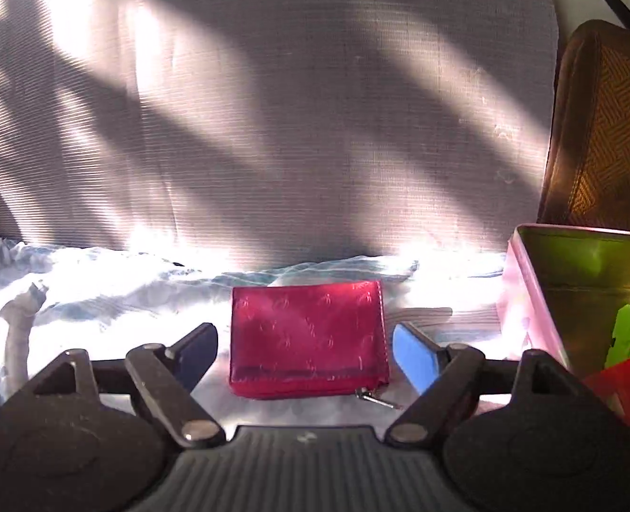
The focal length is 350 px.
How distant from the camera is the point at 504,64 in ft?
0.710

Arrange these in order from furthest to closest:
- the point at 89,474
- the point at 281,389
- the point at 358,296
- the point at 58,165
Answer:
1. the point at 58,165
2. the point at 358,296
3. the point at 281,389
4. the point at 89,474

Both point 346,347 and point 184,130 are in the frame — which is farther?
point 184,130

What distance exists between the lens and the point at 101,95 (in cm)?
25.5

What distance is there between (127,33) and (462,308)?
13.92 inches

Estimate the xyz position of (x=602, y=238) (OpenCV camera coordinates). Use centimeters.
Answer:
(23.9, -1.2, 22.2)

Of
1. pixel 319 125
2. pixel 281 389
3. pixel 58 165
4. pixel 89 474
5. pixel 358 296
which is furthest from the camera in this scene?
pixel 58 165

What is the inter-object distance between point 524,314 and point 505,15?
219 millimetres

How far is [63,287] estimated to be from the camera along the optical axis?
0.277 meters

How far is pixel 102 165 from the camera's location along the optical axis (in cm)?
29.2

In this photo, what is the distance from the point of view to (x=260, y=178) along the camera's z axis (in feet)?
0.941

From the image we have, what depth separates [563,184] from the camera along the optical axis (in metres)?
0.244

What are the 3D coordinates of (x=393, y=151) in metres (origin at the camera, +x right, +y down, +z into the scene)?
(0.062, -0.081, 0.265)

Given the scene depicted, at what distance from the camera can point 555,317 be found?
0.745 feet

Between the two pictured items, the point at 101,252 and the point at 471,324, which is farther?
the point at 101,252

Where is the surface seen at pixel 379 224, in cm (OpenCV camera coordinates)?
(5.5, -2.7, 29.8)

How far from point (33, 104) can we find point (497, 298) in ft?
1.568

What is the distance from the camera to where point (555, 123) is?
224 millimetres

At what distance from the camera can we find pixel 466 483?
0.042 meters

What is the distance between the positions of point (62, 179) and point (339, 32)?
1.023ft

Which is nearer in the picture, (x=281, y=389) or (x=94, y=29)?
(x=281, y=389)

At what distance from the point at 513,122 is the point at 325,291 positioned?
0.202 m

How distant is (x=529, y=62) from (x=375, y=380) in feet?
0.855
